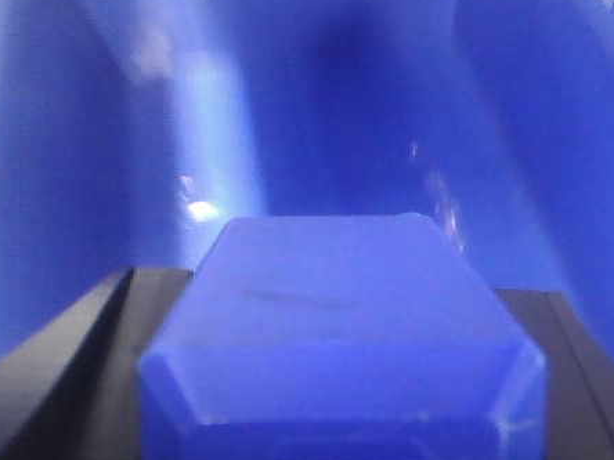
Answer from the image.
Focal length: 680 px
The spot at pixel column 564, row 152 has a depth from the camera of 40.7 centimetres.
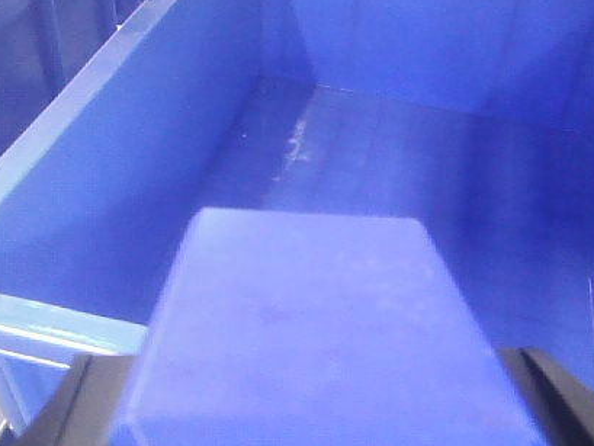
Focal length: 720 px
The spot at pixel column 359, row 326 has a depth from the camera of 8.4 centimetres.
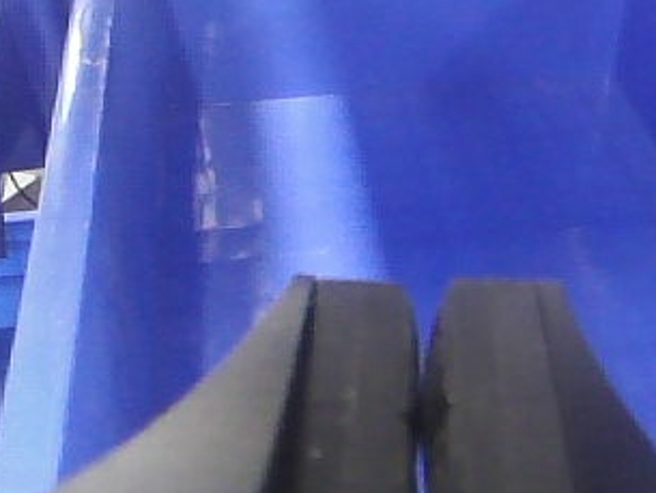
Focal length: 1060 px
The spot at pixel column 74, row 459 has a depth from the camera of 31.0 centimetres.
